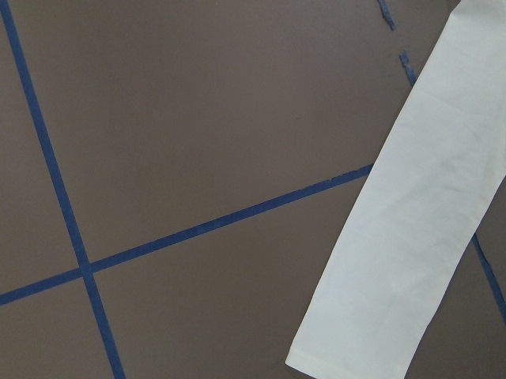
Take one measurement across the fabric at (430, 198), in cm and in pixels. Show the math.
True size: about 13.1 cm
Edge pixels: (372, 170), (478, 222)
Apparent size = sqrt((478 - 372)^2 + (222 - 170)^2) = 118 px
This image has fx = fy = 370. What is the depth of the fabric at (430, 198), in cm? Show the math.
Depth = focal length * true size / apparent size = 370 * 13.1 / 118 = 41.1 cm
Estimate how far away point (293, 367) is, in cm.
36.5
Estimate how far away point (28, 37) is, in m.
0.376
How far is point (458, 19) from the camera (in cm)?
43.4
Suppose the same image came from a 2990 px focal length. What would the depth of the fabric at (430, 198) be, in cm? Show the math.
Depth = focal length * true size / apparent size = 2990 * 13.1 / 118 = 331.9 cm
